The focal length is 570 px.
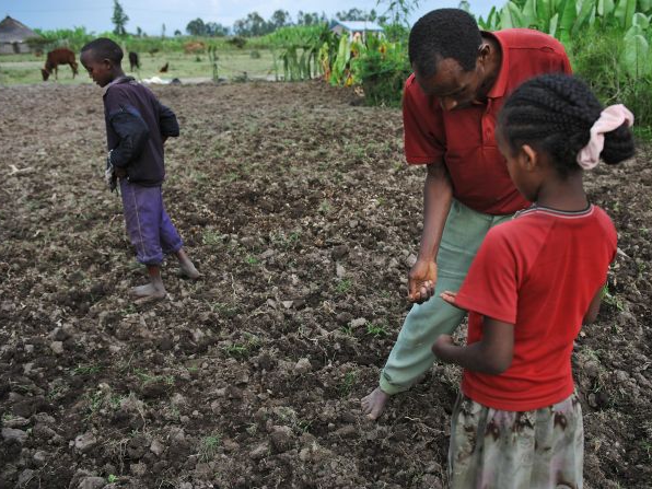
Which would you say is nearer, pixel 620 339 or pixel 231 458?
pixel 231 458

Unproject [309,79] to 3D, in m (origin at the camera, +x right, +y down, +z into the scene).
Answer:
(-0.32, -3.09, 10.65)

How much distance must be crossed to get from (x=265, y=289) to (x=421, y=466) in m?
1.47

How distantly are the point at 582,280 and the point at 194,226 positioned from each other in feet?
10.4

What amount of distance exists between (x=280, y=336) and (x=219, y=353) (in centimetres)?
31

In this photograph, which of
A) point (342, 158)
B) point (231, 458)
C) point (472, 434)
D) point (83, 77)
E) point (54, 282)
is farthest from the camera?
point (83, 77)

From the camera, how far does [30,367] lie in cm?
265

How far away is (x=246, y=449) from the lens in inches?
84.1

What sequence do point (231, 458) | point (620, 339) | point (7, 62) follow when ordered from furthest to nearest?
point (7, 62)
point (620, 339)
point (231, 458)

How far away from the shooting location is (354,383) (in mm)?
2434

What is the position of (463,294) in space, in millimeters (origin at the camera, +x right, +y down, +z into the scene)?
(293, 107, 1205)

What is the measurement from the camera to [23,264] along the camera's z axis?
11.8 ft

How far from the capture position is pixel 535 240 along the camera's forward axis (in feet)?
3.82

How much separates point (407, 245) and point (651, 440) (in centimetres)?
176

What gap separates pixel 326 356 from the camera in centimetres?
263

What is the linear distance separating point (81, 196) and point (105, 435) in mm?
2860

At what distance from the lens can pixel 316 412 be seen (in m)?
2.28

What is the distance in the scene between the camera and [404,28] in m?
7.86

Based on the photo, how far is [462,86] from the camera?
4.99 feet

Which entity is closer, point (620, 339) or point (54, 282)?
point (620, 339)

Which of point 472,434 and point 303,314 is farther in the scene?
point 303,314

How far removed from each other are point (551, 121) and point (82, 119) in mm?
7624

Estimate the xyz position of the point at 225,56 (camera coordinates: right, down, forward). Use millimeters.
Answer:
(-4605, -8666, 26267)
